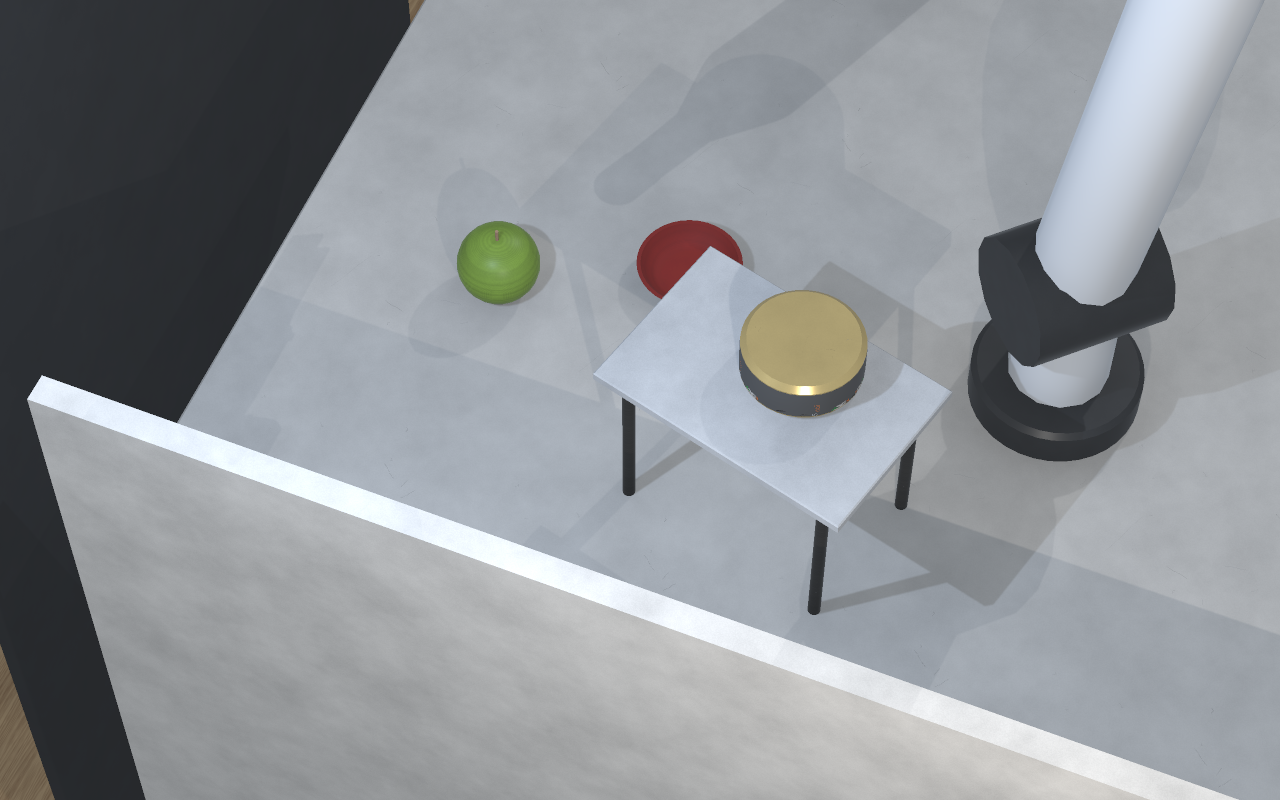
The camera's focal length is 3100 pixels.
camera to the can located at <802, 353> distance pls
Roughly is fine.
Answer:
2.1 m from the camera.
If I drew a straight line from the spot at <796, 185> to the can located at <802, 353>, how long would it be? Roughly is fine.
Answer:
I get 0.3 m.
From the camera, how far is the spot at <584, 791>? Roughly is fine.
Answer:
2.1 m or so.
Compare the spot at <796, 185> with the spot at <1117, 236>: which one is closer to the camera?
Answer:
The spot at <1117, 236> is closer to the camera.
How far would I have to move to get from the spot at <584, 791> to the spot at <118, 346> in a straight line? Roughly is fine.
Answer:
It comes to 0.7 m.
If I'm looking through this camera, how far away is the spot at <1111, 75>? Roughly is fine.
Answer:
Maybe 1.9 m.
